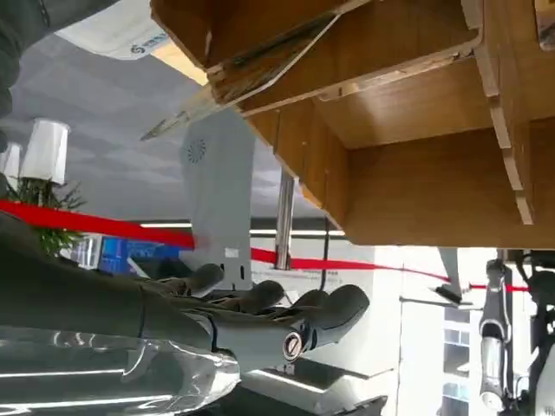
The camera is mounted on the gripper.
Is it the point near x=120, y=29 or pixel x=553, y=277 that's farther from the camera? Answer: Pixel x=553, y=277 is farther.
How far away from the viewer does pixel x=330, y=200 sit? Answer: Roughly 23.1 cm.
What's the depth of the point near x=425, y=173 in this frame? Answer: Somewhere near 21.7 cm.
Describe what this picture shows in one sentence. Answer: A dark robotic hand reaches in from the left near a brown wooden unit with compartments, in an indoor space with a red strap or tape stretched across it, a gray floor and bright windows.
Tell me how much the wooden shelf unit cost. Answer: I can't tell the price of the wooden unit from the photo.
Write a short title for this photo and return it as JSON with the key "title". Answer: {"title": "Robot Hand Beside a Wooden Compartment Unit"}
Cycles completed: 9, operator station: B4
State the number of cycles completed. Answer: 9 cycles
